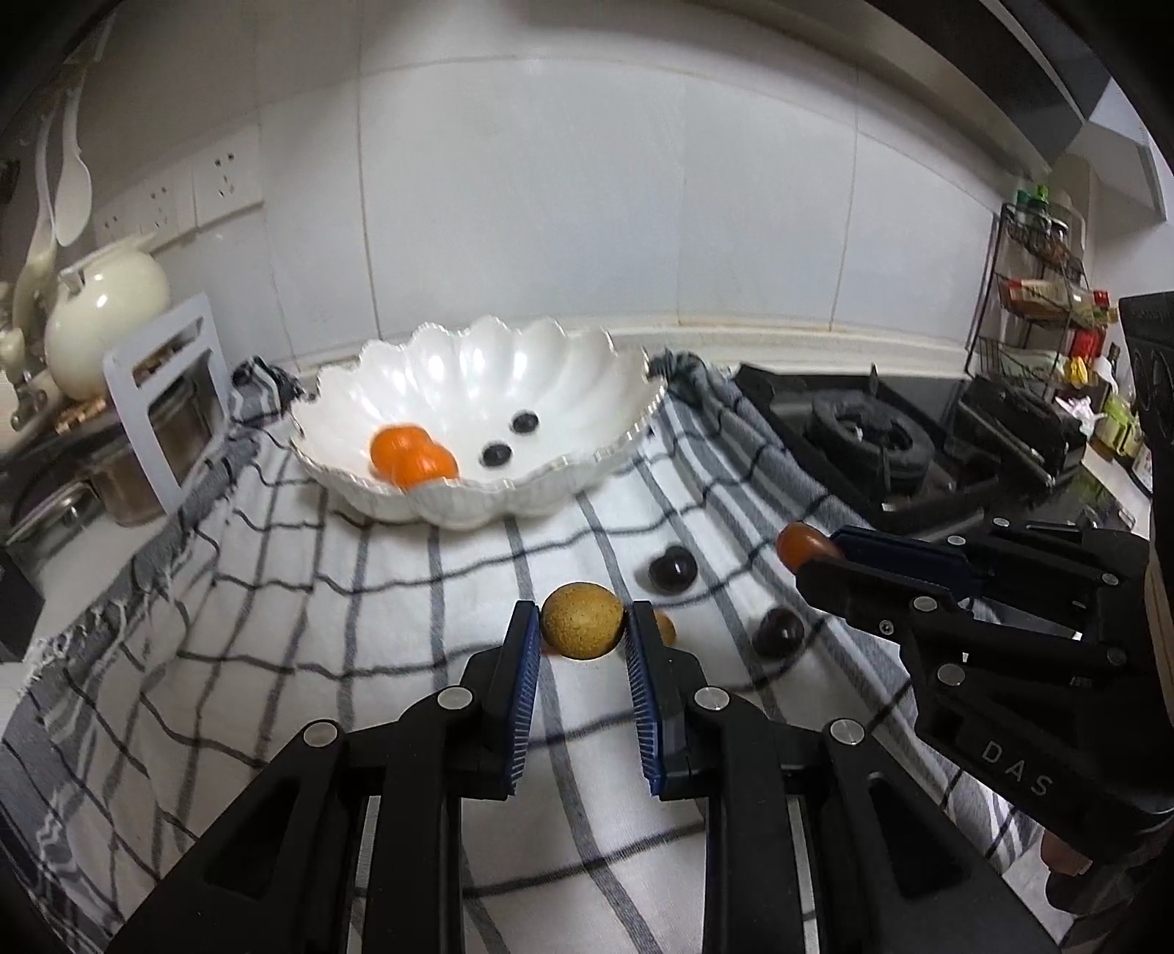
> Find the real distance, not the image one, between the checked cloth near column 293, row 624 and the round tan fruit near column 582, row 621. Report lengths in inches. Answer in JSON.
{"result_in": 8.2}
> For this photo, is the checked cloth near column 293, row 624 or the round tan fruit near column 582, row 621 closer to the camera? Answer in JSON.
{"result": "round tan fruit"}
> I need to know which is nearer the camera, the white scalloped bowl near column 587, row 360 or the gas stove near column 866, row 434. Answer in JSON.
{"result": "gas stove"}
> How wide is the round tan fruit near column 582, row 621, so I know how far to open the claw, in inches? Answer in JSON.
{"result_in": 0.8}
